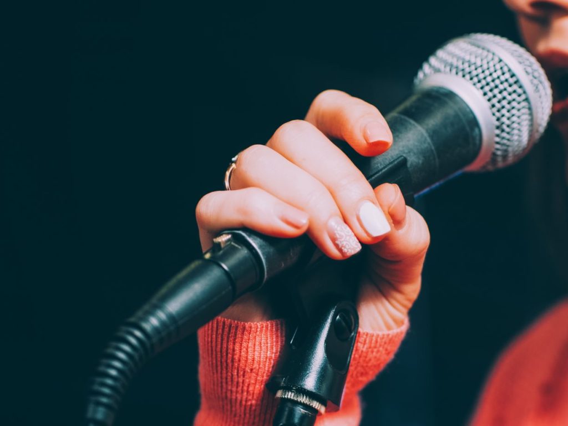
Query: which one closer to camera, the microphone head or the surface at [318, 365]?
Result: the surface at [318, 365]
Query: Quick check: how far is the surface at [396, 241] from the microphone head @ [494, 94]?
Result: roughly 7.6 centimeters
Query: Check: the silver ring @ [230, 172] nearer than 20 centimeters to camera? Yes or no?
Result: no
